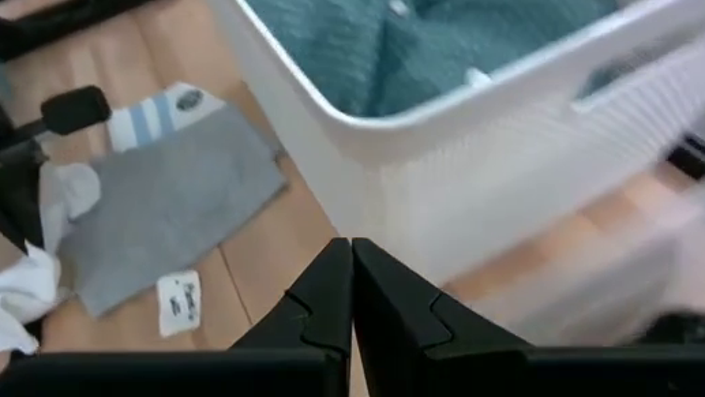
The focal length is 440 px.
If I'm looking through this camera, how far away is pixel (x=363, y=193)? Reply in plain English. 19.4 centimeters from the camera.
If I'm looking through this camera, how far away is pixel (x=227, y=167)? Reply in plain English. 42.4 centimeters from the camera.
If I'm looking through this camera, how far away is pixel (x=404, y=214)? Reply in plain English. 20.4 centimeters from the camera.
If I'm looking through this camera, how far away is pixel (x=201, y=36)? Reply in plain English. 55.5 centimeters from the camera.
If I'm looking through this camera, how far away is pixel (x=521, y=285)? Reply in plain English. 33.7 centimeters from the camera.
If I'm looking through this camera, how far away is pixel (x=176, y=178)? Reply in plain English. 42.4 centimeters from the camera.
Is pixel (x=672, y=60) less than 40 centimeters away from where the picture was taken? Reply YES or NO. YES.
